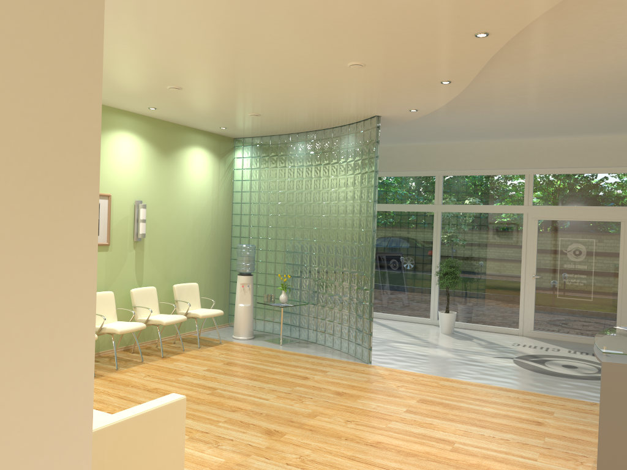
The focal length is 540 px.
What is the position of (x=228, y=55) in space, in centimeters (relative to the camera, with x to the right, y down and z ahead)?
(-77, -162, 489)

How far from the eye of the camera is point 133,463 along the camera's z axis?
10.1 feet

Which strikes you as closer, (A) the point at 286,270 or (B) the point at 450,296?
(A) the point at 286,270

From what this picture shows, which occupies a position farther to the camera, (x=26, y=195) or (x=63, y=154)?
(x=63, y=154)

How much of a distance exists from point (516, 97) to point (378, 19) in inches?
134

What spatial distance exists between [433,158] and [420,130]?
155 cm

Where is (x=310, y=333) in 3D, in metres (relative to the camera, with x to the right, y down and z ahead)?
(-0.05, 1.56, 8.62)

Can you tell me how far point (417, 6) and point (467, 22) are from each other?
49 cm

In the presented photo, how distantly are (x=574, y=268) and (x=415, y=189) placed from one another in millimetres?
3206

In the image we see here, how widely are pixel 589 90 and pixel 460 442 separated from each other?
4214mm

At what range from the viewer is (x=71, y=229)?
218 centimetres

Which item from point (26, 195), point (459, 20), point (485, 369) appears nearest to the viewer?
point (26, 195)

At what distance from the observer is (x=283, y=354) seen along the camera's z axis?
25.3ft

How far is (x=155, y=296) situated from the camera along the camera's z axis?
25.9 ft

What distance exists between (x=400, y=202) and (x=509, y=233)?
7.14 feet

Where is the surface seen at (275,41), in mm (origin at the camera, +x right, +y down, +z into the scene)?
(-311, -1595, 4484)

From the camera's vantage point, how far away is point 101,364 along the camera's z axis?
22.5ft

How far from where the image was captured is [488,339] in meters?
9.28

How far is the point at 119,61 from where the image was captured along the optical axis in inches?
205

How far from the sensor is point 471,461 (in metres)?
4.35

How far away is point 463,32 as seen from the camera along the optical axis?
163 inches

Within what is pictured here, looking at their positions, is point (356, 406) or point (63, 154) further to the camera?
point (356, 406)

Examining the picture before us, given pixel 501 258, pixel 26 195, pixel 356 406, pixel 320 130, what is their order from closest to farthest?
pixel 26 195, pixel 356 406, pixel 320 130, pixel 501 258
